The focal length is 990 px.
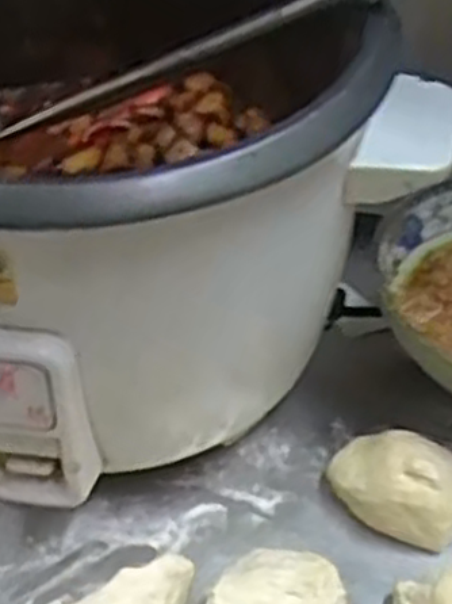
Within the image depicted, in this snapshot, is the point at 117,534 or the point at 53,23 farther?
the point at 53,23

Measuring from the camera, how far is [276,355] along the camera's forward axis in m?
0.61

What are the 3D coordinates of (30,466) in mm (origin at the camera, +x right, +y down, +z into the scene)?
(-108, 91, 535)

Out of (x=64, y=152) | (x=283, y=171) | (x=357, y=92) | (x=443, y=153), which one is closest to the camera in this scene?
(x=283, y=171)

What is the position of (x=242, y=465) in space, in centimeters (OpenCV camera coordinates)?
(1.1, 10.4, 62.7)

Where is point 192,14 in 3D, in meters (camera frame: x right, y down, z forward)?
(-0.022, -0.180, 0.653)

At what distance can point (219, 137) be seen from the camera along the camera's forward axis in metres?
0.64

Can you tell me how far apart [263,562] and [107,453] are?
11.2 centimetres

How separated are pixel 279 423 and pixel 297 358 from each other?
2.16 inches

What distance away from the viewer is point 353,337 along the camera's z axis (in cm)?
73.2

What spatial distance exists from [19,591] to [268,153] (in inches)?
11.35

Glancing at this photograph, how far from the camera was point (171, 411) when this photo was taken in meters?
0.57

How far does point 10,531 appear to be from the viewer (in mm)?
580

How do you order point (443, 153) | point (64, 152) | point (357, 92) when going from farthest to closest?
point (64, 152), point (443, 153), point (357, 92)

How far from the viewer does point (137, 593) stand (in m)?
0.51

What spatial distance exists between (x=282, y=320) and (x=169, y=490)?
0.420 ft

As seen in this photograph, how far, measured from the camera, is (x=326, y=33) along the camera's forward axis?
1.849 feet

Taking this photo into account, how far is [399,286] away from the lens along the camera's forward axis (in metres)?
0.67

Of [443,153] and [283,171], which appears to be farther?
[443,153]

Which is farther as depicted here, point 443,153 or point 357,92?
point 443,153

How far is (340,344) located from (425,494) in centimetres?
17.3

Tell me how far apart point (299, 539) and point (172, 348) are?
0.14m

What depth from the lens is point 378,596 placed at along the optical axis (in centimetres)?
56.0
